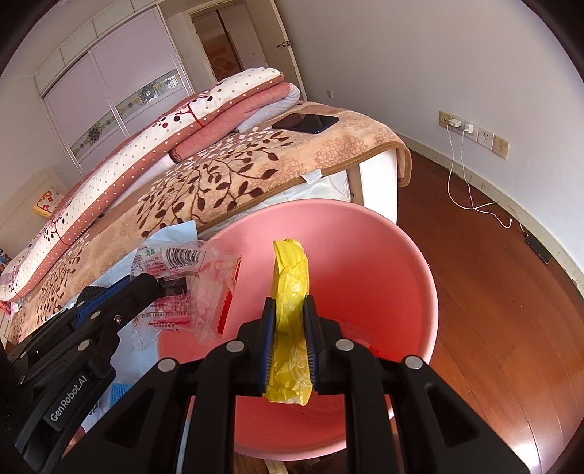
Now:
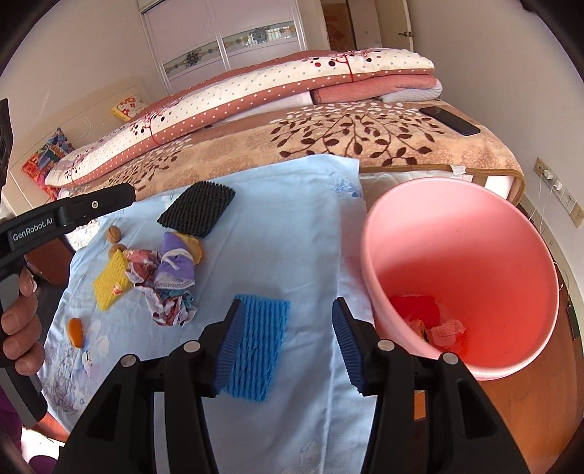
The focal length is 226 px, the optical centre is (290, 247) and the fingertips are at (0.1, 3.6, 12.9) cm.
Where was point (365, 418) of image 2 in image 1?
out of view
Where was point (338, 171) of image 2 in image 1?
[173, 242]
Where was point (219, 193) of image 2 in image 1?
[97, 296]
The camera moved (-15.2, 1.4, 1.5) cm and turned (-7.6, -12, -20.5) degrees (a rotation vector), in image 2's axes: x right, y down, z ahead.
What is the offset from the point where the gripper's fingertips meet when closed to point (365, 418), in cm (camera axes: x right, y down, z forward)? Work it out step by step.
Match in image 1: out of view, so can't triangulate
Estimated depth ≈ 11.4 cm
Right of the camera ≈ 5.2 cm
Down from the camera ≈ 11.6 cm
From the fingertips = (right, down, depth) − fingertips = (5.2, 11.6, 11.4) − (0.1, 3.6, 12.9) = (5.1, 8.0, -1.5) cm
Between the fingers? no
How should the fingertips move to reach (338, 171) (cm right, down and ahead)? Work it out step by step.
Match in image 1: (173, 242)
Lens distortion: too large to triangulate
Estimated depth ≈ 29.7 cm
Right of the camera ≈ 6.7 cm
Down from the camera ≈ -10.7 cm
From the fingertips = (right, down, depth) − fingertips = (6.7, -10.7, 29.7) − (0.1, 3.6, 12.9) = (6.6, -14.3, 16.8) cm
Between the fingers? no
